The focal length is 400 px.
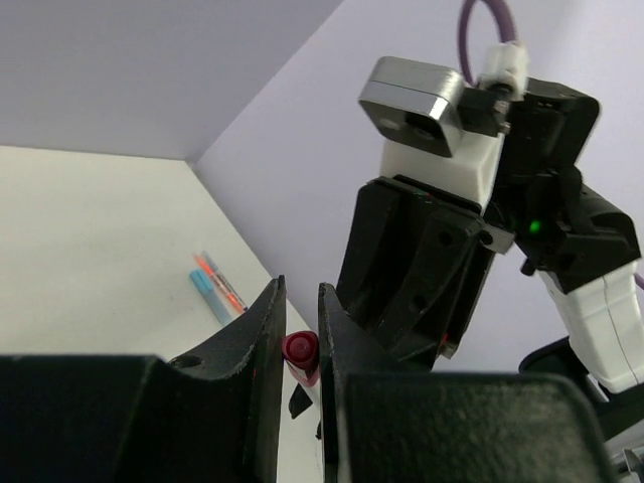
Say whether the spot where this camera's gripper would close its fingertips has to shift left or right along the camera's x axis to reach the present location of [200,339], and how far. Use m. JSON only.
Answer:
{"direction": "left", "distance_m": 0.176}

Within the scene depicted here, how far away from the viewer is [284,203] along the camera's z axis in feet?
2.900

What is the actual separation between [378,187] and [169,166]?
0.744 meters

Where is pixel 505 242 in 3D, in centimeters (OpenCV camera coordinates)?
(8.7, -0.1, 18.5)

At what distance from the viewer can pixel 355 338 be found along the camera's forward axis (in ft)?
0.302

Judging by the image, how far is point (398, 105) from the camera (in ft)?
0.544

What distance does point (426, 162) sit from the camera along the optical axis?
0.652 ft

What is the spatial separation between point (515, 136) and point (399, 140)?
0.076 meters

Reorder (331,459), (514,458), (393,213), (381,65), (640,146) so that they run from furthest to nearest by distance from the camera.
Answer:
(640,146) > (393,213) > (381,65) > (331,459) > (514,458)

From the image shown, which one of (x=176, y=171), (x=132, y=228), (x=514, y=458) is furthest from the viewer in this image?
(x=176, y=171)

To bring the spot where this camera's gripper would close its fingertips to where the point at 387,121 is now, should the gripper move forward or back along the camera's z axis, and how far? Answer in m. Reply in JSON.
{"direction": "forward", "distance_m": 0.035}

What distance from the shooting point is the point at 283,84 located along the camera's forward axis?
848 millimetres

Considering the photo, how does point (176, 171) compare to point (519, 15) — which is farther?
point (176, 171)

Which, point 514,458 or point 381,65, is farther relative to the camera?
point 381,65

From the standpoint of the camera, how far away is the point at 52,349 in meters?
0.425

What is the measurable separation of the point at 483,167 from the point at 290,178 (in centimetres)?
71.1

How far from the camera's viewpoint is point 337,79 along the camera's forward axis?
809 millimetres

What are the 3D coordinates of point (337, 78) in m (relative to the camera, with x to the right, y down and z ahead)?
(0.035, -0.340, 0.809)

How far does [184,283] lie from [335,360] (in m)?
0.615

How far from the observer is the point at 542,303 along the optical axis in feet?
2.424

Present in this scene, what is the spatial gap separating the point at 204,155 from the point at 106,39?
0.425 metres

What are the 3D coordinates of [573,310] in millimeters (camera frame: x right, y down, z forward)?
(212, 56, 327)

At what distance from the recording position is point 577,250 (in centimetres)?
25.7

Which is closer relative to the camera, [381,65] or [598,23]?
[381,65]

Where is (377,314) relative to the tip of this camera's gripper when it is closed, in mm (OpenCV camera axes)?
(38, 22, 71)

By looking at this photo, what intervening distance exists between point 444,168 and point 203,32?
1.877 ft

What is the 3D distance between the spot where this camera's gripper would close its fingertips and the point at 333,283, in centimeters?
72.5
